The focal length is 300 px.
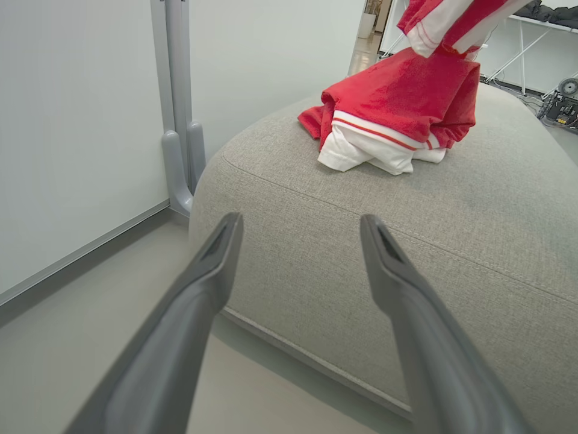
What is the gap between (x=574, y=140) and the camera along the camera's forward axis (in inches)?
70.55

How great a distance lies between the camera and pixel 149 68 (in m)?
0.497

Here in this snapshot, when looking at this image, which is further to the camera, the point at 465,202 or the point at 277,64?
the point at 277,64

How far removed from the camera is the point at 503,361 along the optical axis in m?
0.267

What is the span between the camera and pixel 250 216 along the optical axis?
0.336 metres

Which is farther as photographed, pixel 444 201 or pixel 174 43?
pixel 174 43

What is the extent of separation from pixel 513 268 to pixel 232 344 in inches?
16.62

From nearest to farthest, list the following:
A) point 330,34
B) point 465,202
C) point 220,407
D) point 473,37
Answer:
point 473,37
point 465,202
point 220,407
point 330,34

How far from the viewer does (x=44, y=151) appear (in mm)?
407

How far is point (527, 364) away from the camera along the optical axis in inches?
10.25

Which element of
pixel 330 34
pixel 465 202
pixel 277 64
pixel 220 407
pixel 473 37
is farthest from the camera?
pixel 330 34

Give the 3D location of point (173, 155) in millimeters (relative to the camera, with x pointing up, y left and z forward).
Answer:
(129, 241, 611)

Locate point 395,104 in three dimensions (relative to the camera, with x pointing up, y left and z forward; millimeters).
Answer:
(117, -111, 299)

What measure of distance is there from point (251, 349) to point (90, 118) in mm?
453

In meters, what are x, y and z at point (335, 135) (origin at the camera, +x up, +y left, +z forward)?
(0.086, -0.050, 0.309)

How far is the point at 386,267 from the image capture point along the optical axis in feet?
0.270

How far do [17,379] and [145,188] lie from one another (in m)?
0.363

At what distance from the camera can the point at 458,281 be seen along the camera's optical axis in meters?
0.269

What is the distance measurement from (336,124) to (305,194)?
0.265 ft

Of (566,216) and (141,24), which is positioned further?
(141,24)

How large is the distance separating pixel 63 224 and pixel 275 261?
1.263 feet

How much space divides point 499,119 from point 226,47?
1.889 feet

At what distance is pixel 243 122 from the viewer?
804 mm
